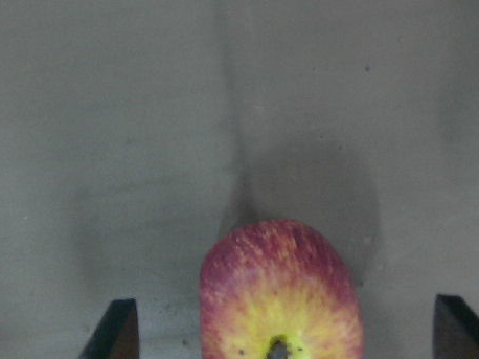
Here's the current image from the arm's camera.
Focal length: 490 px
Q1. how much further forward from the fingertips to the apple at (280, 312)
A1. Around 6 millimetres forward.

